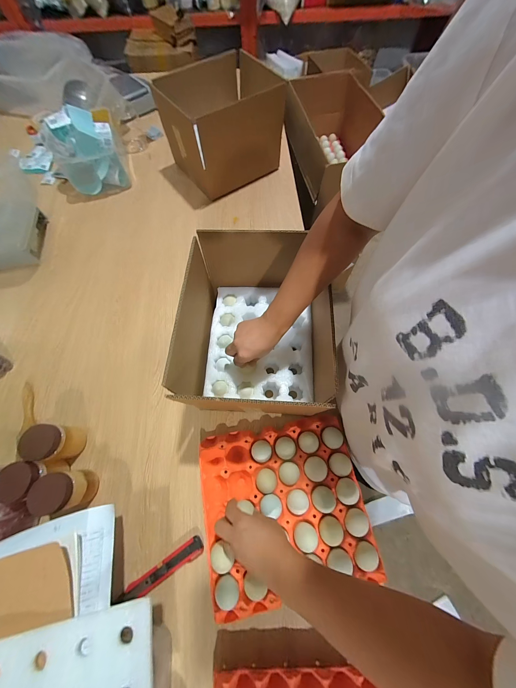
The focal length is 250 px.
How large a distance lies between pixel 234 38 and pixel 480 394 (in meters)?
2.557

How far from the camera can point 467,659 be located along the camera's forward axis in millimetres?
210

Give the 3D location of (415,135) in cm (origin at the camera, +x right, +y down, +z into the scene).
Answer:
(12.2, -16.1, 19.0)

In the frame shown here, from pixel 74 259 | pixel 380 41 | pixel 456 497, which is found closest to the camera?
pixel 456 497

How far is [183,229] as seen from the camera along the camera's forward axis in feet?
2.581

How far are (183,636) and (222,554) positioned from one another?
14.6 cm

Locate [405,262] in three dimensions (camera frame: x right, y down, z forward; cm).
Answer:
(11.8, -6.5, 19.6)

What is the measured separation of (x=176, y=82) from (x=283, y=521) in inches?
43.88

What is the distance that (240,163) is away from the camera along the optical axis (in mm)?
779

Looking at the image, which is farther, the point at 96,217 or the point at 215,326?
the point at 96,217

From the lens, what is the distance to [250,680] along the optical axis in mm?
365

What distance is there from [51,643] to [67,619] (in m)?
0.023

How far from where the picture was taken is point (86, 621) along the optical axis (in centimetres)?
32.2

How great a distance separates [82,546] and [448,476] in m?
0.498

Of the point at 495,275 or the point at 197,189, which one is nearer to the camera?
the point at 495,275

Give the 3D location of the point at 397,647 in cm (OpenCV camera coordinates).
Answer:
(13.0, 28.2, 22.8)

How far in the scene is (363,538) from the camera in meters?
0.423

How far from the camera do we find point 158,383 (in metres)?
0.569

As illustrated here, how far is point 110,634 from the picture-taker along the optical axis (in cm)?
31.3

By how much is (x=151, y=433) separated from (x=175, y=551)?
0.218 meters

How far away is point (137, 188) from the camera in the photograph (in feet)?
2.731

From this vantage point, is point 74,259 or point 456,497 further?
point 74,259

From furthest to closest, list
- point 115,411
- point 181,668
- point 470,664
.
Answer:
1. point 115,411
2. point 181,668
3. point 470,664
